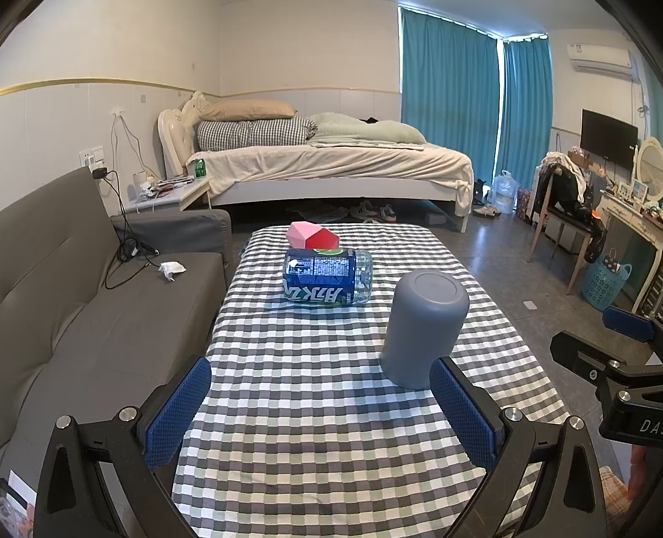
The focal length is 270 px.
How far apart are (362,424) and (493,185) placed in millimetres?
3213

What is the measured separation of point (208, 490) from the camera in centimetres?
13.6

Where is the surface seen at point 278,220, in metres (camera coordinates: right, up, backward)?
(-0.396, 0.365, -1.953)

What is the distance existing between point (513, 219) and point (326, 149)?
216.5cm

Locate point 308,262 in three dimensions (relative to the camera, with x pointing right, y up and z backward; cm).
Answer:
(-2.7, 0.8, -32.0)

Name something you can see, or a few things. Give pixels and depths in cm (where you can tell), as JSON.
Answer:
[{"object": "checked tablecloth", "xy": [321, 418], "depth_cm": 20.8}, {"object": "grey sofa", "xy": [71, 298]}, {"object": "bed", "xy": [330, 173], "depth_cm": 159.5}, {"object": "blue-labelled plastic bottle", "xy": [326, 283], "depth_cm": 31.7}, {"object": "grey cup", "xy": [425, 328], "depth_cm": 19.7}]

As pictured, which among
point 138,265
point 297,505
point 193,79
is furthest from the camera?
point 193,79

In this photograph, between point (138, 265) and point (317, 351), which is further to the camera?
point (138, 265)

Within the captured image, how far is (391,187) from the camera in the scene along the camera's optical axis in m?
1.66

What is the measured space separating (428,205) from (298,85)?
1.99 m

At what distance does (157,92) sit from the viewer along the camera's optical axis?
3.891 feet

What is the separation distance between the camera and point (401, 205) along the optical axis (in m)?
2.16

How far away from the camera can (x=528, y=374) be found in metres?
0.23

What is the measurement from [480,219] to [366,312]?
7.798 ft

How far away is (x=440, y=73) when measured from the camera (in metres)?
2.50

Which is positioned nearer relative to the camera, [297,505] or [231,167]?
[297,505]

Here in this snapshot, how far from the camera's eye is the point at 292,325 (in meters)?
0.31

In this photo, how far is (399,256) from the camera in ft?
1.54
